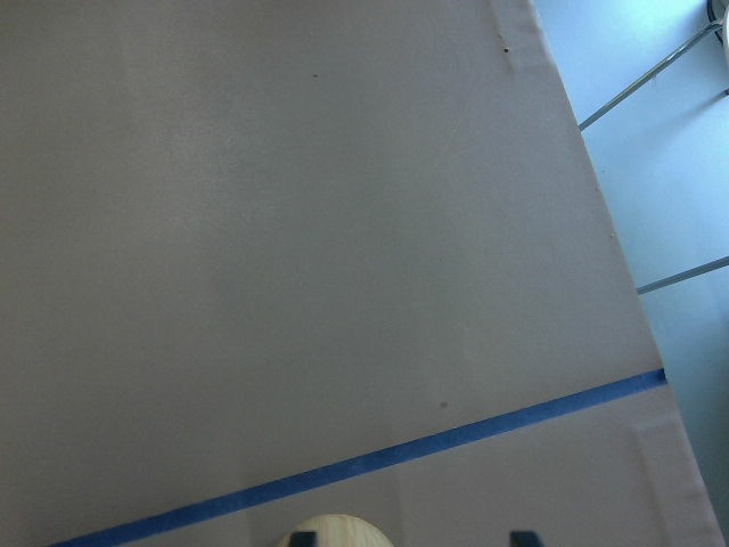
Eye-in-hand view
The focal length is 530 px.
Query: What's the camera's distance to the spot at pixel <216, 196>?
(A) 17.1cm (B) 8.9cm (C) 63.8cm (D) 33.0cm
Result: D
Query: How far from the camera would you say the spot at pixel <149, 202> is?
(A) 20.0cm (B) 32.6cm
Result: B
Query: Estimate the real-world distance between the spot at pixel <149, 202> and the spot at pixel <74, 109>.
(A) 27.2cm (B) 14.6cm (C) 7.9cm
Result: C
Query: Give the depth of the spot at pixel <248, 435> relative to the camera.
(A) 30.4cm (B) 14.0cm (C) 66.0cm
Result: A
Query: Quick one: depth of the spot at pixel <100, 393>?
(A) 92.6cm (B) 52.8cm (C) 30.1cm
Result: C
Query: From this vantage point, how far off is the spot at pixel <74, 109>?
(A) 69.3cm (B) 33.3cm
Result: B
